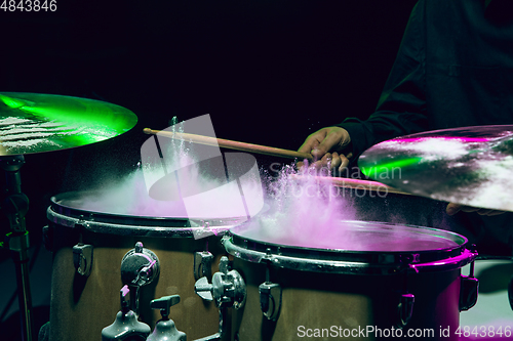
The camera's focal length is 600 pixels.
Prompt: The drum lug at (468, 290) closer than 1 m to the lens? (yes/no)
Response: yes

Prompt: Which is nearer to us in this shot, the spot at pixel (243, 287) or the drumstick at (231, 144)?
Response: the spot at pixel (243, 287)

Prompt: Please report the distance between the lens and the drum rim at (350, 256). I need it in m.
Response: approximately 0.720 m

